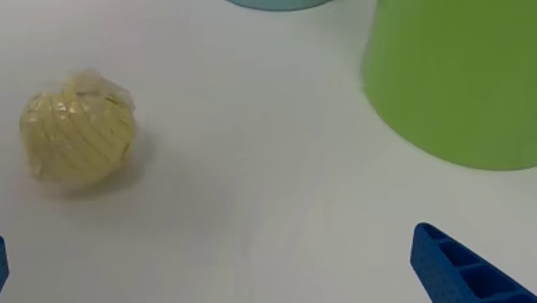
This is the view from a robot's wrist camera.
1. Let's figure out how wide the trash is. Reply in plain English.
To fit around the trash, the fingers should spread 0.066 m.
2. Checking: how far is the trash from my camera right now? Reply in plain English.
Seen from the camera, the trash lies at a depth of 0.310 m.
